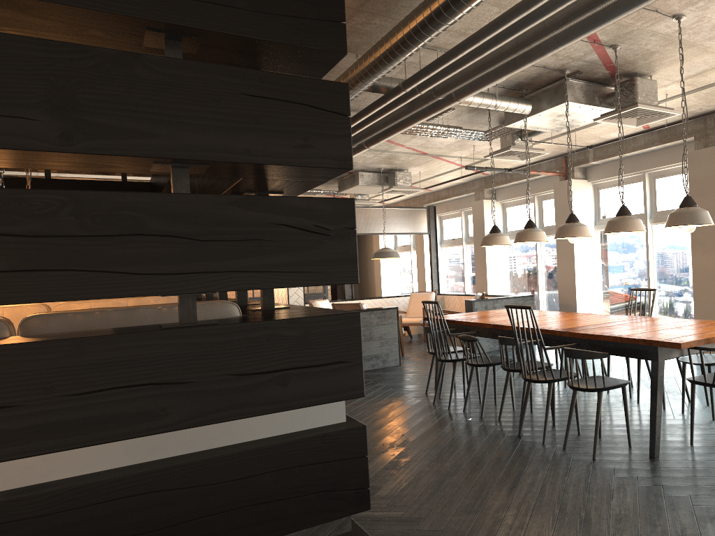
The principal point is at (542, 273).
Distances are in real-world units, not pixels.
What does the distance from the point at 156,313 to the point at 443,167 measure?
842cm

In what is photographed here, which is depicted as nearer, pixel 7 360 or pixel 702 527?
pixel 7 360

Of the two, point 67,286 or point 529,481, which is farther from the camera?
point 529,481

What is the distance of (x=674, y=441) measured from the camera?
4.20 m

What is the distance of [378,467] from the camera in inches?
155

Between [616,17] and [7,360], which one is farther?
[616,17]

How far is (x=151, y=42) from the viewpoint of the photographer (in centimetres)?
177

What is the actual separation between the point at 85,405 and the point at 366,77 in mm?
3392

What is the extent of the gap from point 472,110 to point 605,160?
2.94 m

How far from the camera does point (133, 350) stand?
1.59m

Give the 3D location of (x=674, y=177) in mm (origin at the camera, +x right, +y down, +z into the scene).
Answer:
(1902, -1386, 8363)

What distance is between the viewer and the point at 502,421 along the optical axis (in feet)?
16.3

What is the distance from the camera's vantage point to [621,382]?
4137 mm

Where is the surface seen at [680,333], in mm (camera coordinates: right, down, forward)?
(988, 423, 4133)

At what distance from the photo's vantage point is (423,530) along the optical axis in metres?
2.97

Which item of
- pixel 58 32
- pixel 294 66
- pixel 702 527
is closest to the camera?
pixel 58 32

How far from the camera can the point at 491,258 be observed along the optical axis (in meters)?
11.7

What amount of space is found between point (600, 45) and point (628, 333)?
2.38 metres

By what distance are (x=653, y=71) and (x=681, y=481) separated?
12.3ft

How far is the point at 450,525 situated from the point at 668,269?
20.1ft

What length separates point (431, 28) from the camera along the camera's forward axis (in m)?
3.54

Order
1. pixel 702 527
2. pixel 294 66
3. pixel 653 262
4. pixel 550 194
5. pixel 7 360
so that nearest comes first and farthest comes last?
pixel 7 360 → pixel 294 66 → pixel 702 527 → pixel 653 262 → pixel 550 194

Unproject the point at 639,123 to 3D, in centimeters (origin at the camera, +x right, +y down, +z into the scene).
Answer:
(100, -154, 596)
